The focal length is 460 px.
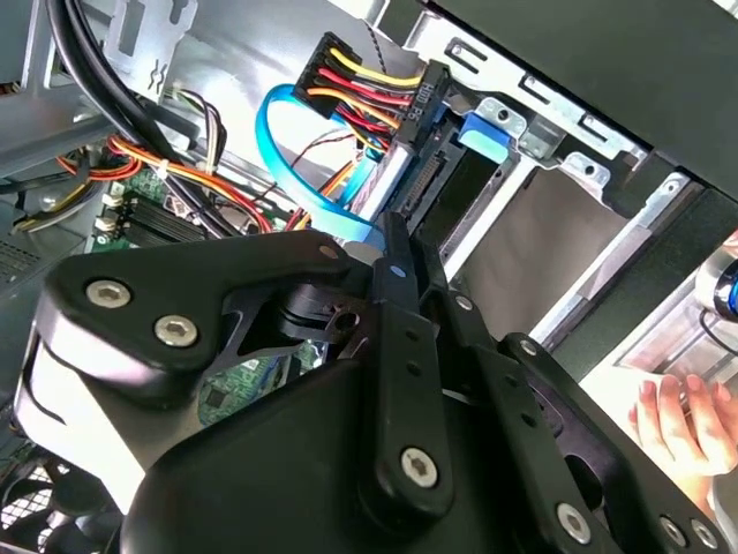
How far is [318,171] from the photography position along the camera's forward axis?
1.051 ft

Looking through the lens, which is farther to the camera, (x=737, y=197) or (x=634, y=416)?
(x=634, y=416)

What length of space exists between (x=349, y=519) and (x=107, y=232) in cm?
31.7

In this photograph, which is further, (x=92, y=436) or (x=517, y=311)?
(x=517, y=311)

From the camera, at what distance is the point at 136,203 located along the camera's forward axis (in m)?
0.316

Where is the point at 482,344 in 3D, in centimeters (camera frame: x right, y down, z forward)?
(2.7, 1.7, 10.9)

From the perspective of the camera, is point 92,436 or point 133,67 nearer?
point 92,436

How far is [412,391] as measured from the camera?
3.06 inches

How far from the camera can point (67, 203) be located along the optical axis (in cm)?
31.3

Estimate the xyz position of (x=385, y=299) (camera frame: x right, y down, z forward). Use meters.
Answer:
(0.004, 0.006, 0.105)

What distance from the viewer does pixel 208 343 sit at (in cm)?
7.2

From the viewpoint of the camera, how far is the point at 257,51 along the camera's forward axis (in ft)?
0.935

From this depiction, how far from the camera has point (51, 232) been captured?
333 millimetres

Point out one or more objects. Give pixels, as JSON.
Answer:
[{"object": "blue data cable", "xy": [265, 136]}]

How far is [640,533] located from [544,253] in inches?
6.81

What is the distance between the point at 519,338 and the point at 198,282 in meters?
0.083

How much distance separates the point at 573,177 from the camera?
0.538 ft

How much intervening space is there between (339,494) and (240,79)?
28.9 cm
